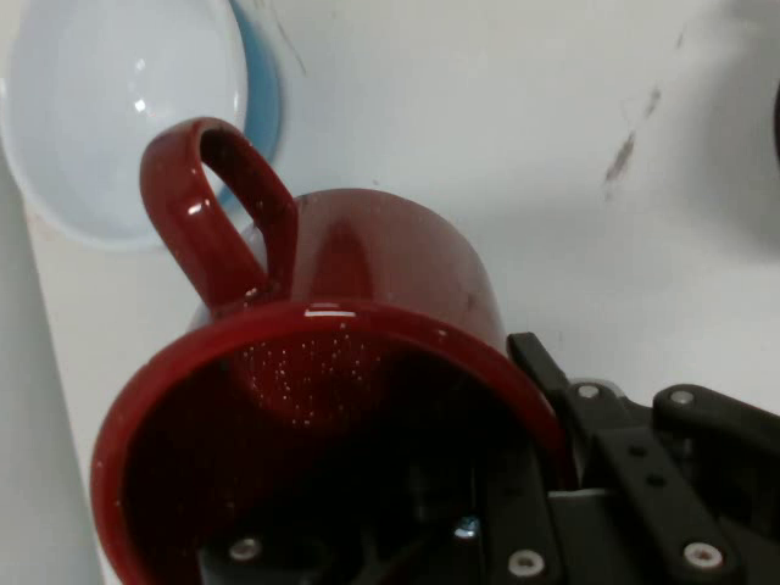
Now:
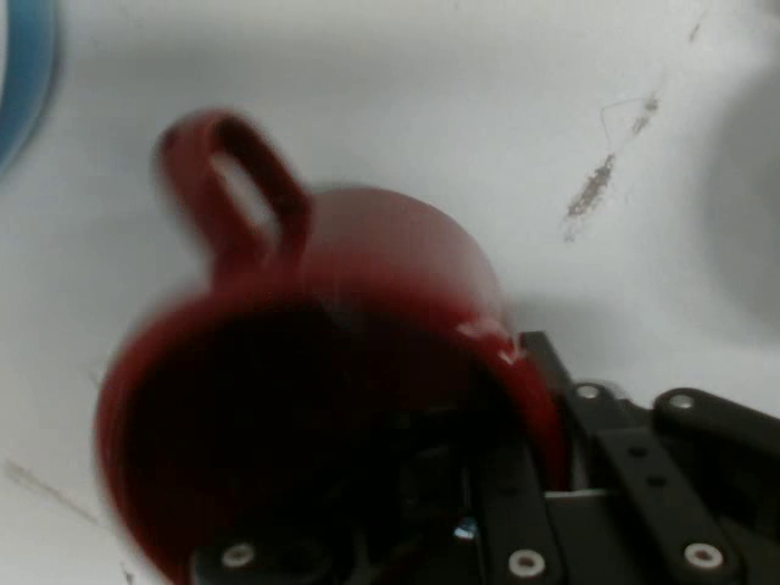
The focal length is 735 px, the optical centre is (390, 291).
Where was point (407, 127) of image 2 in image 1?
[489, 134]
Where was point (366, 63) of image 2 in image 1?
[459, 97]
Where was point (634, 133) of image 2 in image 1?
[646, 116]
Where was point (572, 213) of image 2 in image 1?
[609, 178]
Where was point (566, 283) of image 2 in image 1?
[610, 230]
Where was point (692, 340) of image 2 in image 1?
[715, 265]
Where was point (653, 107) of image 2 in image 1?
[658, 96]
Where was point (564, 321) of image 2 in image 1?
[613, 259]
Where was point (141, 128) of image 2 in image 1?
[328, 159]
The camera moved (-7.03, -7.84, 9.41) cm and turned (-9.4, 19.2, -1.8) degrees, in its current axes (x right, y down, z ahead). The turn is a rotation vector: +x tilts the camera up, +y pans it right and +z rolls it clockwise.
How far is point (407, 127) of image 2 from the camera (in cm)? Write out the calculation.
Same point in image 1: (489, 134)
Lens distortion: small
Without the rotation = (489, 134) rotated by (9.4, -19.2, 1.8) degrees = (246, -2)
Parallax in x = 246 - 407 = -161 px
Pixels from centre = 246 - 390 = -144 px
Depth = (focal length * move right - pixels from centre * move ahead) / parallax = (735 * (-7.03) - (-144) * 9.41) / (-161) = (-5167.05 - (-1355.04)) / (-161) = -3812.01 / (-161) = 23.7 cm
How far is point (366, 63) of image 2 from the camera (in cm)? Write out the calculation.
Same point in image 1: (459, 97)
Lens distortion: small
Without the rotation = (459, 97) rotated by (9.4, -19.2, 1.8) degrees = (214, -48)
Parallax in x = 214 - 366 = -152 px
Pixels from centre = 214 - 390 = -176 px
Depth = (focal length * move right - pixels from centre * move ahead) / parallax = (735 * (-7.03) - (-176) * 9.41) / (-152) = (-5167.05 - (-1656.16)) / (-152) = -3510.89 / (-152) = 23.1 cm
